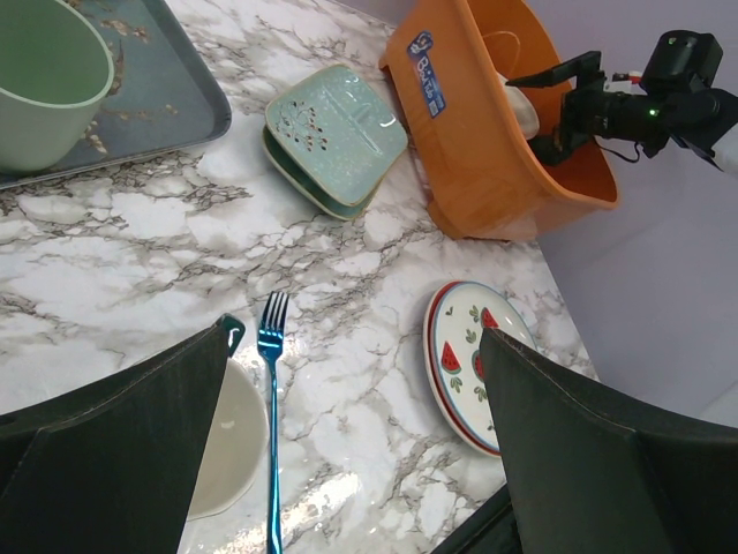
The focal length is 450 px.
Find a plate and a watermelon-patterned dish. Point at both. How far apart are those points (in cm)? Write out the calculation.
Plate: at (331, 124), depth ≈ 52.1 cm
Watermelon-patterned dish: at (465, 306), depth ≈ 56.3 cm
Gap across the image ≈ 26.8 cm
Depth gap = 56.3 - 52.1 = 4.2 cm
Total distance = √(gap across the image² + depth gap²) = √(26.8² + 4.2²) = 27.1 cm
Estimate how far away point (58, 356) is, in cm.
29.2
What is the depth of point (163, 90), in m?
0.41
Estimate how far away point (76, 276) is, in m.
0.32
